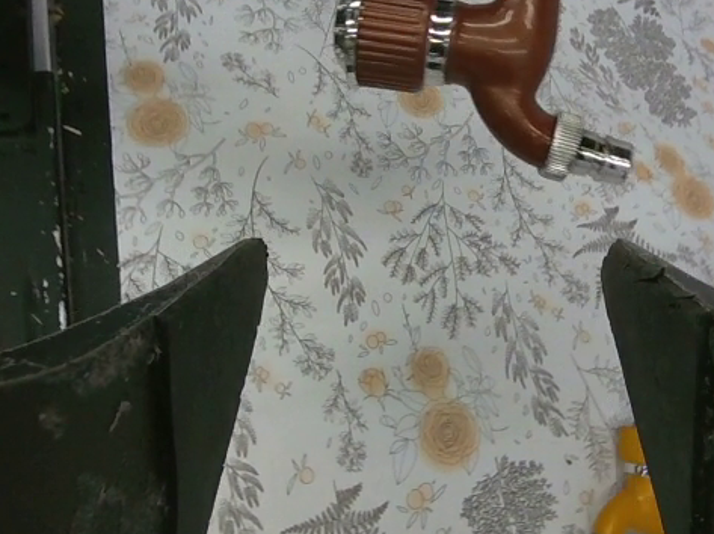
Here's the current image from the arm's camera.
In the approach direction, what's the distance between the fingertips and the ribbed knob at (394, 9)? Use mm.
78 millimeters
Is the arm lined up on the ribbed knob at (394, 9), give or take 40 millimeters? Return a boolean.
true
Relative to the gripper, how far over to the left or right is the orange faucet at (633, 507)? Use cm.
right by 12.2 centimeters
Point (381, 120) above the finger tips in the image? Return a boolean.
true
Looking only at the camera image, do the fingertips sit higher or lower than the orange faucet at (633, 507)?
higher
